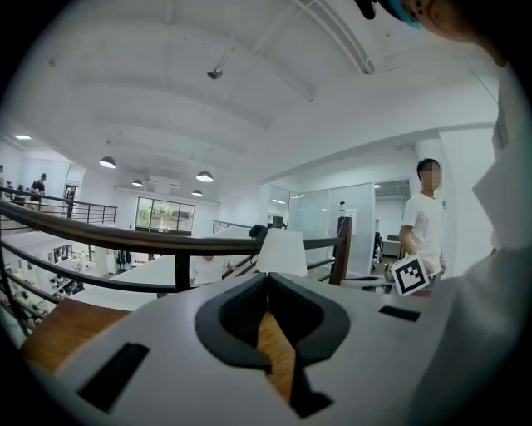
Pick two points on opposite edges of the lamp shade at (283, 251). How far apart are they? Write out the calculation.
Actual size ≈ 17.5 cm
Edges: (261, 249), (304, 254)
Size in pixels = √((304 − 261)² + (254 − 249)²) = 43 px
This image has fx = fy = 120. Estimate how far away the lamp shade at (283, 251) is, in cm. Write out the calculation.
Depth = focal length × actual size ÷ size in pixels = 120 × 17.5 ÷ 43 = 48.8 cm
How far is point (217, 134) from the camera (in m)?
3.311
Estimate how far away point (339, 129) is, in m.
1.450
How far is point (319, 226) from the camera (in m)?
3.773
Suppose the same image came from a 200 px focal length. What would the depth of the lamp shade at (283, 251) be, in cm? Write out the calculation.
Depth = focal length × actual size ÷ size in pixels = 200 × 17.5 ÷ 43 = 81.4 cm
